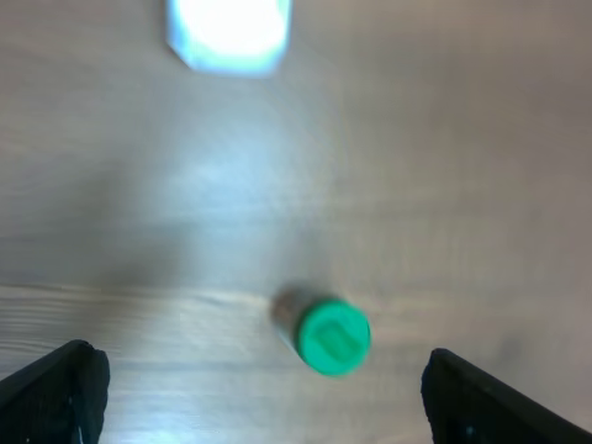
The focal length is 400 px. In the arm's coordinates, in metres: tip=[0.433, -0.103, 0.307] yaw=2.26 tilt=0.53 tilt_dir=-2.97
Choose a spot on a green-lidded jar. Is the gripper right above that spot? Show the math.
Green-lidded jar: pixel (323, 327)
Spot straight below the gripper: (170, 255)
Error right in the picture ≈ 0.126 m
Error up in the picture ≈ -0.057 m
Picture right, in the arm's axes = (cos(yaw), sin(yaw)) = (cos(2.26), sin(2.26)) = (-0.636, 0.772)
Picture up, in the arm's axes = (-sin(yaw), cos(yaw)) = (-0.772, -0.636)
Move = error right × picture right + error up × picture up = 0.126 × (-0.636, 0.772) + (-0.057) × (-0.772, -0.636) = (-0.036, 0.134) m
New position = tip + move = (0.433, -0.103) + (-0.036, 0.134) = (0.397, 0.031) m
Distance to move = √((-0.036)² + 0.134²) = 0.139 m
Lined up (within 0.02 m)? 0.139 ≥ 0.02, so no
